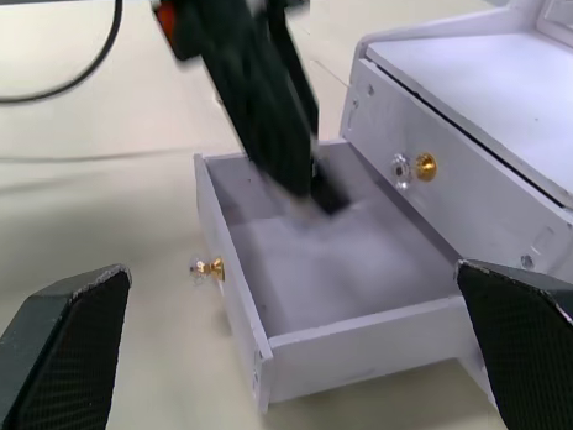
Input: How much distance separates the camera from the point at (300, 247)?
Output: 29.5 cm.
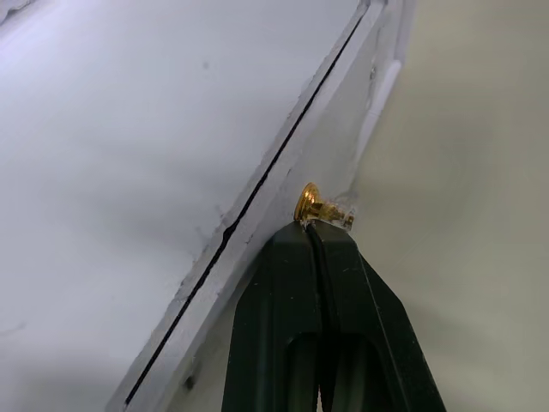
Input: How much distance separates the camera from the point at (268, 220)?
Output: 8.5 cm.
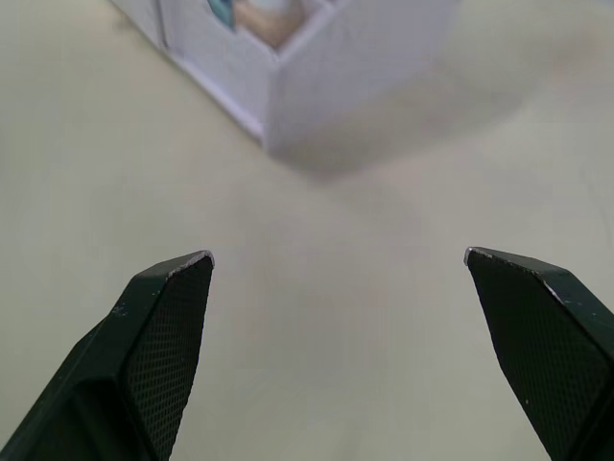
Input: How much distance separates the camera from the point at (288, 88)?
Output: 22.2 cm.
